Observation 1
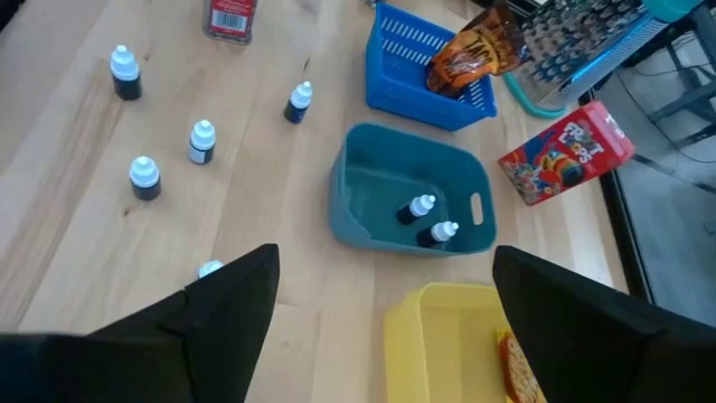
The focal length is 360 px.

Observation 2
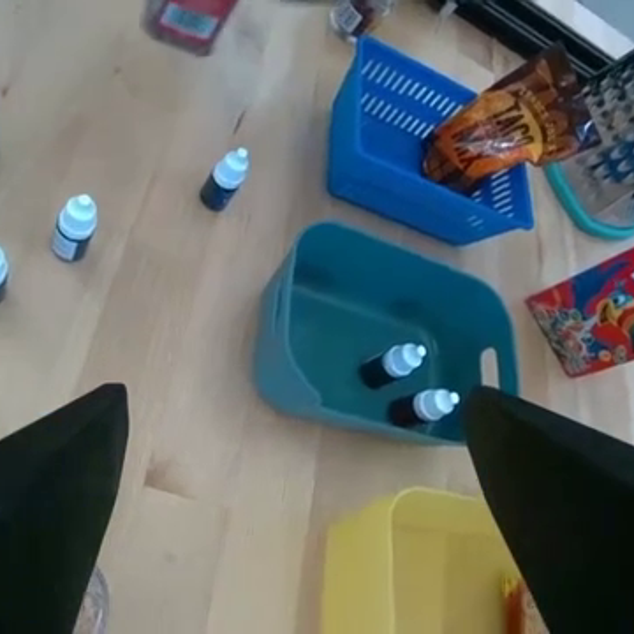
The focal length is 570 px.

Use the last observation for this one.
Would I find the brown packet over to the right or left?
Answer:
right
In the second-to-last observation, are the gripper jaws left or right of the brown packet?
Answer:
left
